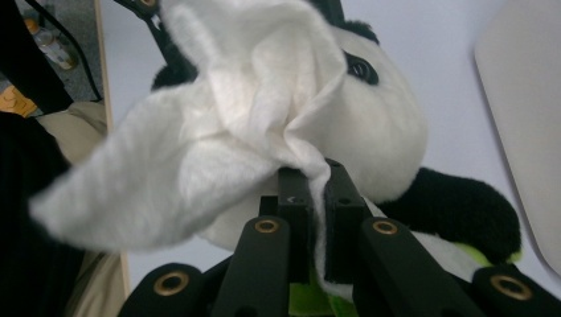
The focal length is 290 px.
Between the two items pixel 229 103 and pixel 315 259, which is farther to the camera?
pixel 229 103

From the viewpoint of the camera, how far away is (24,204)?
0.953 feet

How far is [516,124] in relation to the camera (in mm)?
236

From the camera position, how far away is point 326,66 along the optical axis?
105 millimetres

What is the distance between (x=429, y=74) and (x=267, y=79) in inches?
9.79

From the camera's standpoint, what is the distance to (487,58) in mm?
268

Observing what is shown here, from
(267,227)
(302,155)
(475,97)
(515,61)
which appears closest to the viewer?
(267,227)

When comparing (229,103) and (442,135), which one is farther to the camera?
(442,135)

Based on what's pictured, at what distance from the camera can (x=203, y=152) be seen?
10.7cm

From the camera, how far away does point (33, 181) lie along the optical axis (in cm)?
30.4

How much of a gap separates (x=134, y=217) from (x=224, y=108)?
0.162 ft

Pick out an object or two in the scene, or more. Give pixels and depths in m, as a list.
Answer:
- wipe [218,139]: 0.107 m

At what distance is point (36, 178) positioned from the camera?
307 mm

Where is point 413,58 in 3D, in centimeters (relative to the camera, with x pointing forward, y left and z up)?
(29.5, -13.8, 10.3)

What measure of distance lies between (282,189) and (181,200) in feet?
0.140

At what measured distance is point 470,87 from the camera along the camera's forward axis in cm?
28.3

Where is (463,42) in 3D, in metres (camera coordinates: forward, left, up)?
(0.303, -0.195, 0.123)

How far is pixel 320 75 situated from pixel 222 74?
0.036 meters
